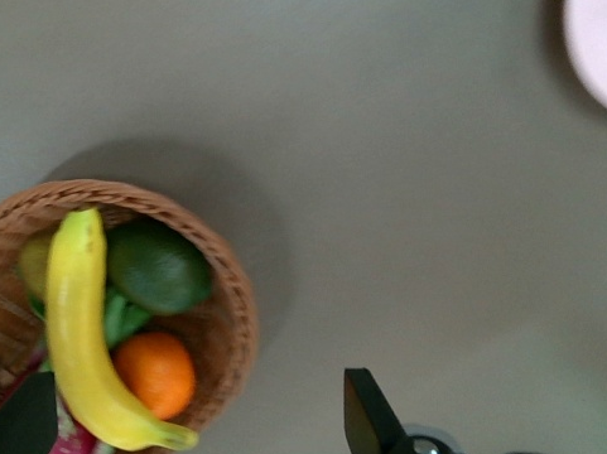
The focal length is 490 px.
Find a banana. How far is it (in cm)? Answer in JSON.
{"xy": [83, 325], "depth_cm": 34.6}
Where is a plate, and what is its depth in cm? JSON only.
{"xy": [602, 3], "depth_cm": 35.6}
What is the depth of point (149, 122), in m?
0.395
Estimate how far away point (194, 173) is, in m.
0.407
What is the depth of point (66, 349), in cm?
34.3
